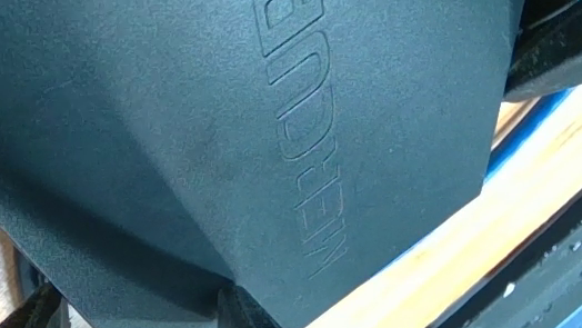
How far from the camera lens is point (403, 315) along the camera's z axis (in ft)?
1.021

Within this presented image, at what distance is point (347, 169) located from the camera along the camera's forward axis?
0.145 metres

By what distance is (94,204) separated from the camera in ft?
0.342

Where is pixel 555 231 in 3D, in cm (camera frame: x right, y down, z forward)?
(12.2, 3.3, 37.0)

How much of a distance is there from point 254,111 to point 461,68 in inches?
2.00

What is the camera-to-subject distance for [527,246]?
1.193 ft

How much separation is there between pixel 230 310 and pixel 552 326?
0.380m

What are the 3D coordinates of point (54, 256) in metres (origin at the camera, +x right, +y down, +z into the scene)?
(-0.036, 0.014, 0.106)

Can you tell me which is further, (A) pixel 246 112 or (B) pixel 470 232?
(B) pixel 470 232

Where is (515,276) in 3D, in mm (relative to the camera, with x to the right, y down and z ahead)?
(105, 55, 372)

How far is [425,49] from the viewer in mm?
135

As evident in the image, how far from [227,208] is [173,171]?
0.018m

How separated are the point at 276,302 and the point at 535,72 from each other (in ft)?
0.233

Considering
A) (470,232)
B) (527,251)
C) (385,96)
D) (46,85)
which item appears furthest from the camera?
(527,251)

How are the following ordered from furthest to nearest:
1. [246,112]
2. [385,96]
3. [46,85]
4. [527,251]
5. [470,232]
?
[527,251], [470,232], [385,96], [246,112], [46,85]

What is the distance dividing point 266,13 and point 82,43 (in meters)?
0.028

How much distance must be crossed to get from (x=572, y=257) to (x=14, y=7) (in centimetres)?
36.8

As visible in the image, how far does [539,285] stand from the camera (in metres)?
0.395

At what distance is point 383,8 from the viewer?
4.68 inches

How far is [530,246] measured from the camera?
1.216 feet

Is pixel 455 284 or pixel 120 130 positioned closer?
pixel 120 130

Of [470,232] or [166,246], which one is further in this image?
[470,232]

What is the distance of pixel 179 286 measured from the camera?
0.133m
